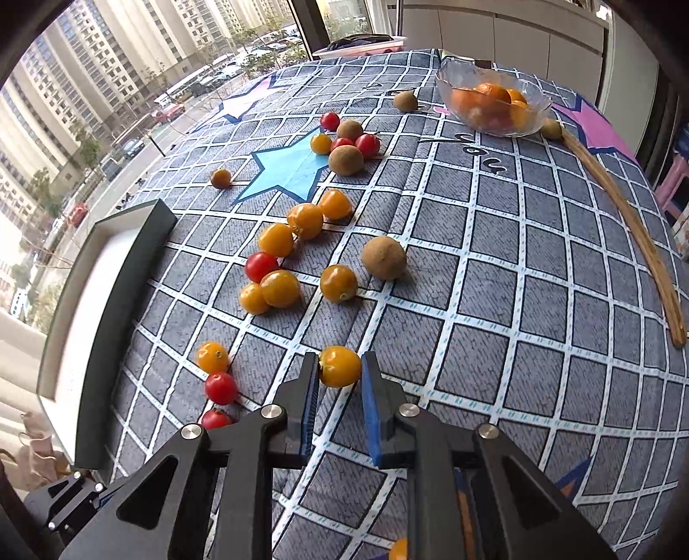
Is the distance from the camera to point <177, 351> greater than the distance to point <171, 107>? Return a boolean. False
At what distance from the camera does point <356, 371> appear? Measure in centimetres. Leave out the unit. 11.3
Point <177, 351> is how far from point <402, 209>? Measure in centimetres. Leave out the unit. 19.5
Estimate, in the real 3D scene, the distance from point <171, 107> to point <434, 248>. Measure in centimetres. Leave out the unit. 477.8
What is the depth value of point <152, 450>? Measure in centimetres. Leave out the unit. 13.8
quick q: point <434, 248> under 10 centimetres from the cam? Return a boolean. False
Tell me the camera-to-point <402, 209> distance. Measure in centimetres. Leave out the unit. 17.4
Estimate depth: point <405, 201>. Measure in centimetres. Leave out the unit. 17.6
